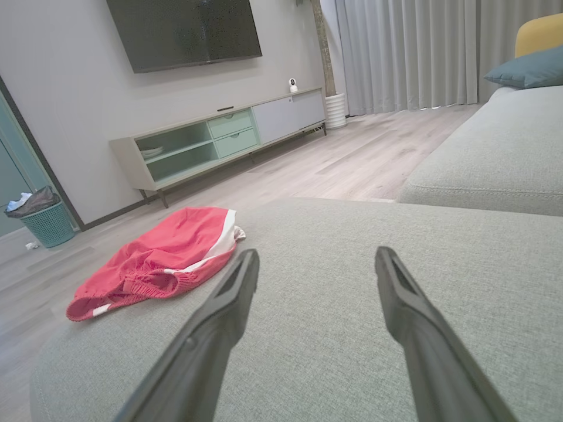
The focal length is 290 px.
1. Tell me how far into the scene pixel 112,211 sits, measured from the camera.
around 7.3 feet
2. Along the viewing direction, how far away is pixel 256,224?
around 1.6 feet
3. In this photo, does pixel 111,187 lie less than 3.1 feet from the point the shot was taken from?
no
